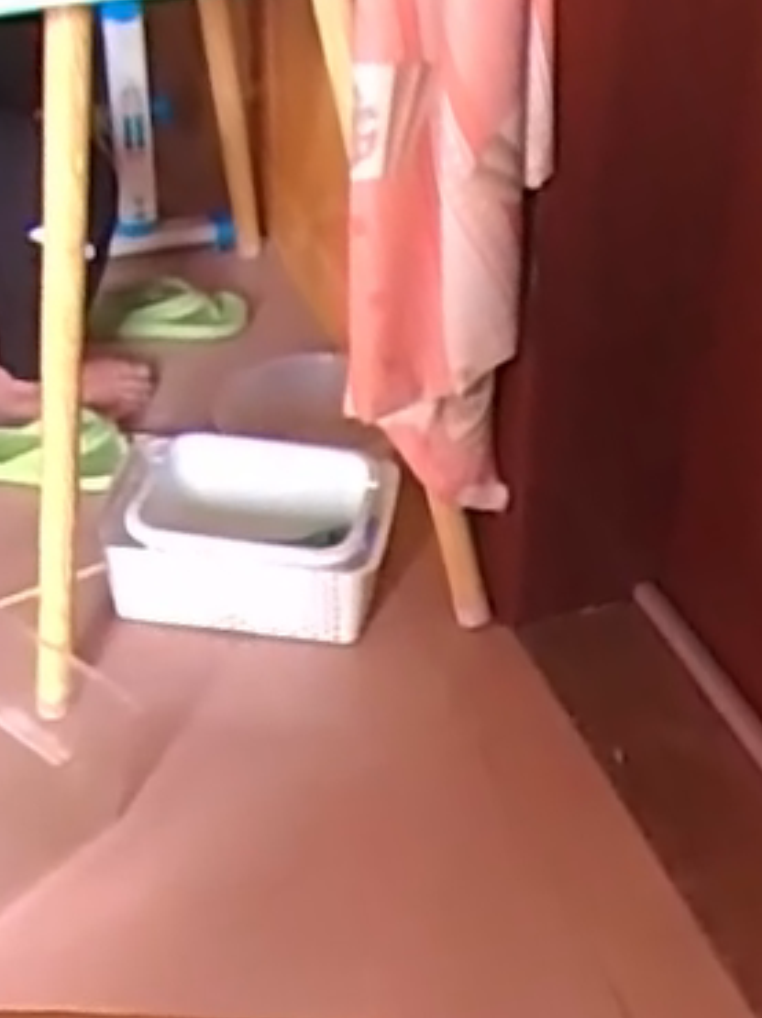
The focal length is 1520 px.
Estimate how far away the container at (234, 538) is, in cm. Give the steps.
Opposite edges: (107, 523), (385, 557)
Real size ≈ 31.2 cm
Size in the image = √((385 - 107)² + (557 - 523)²) = 280 px
Distance = focal length · real size / size in the image = 1520 · 31.2 / 280 = 169.4 cm
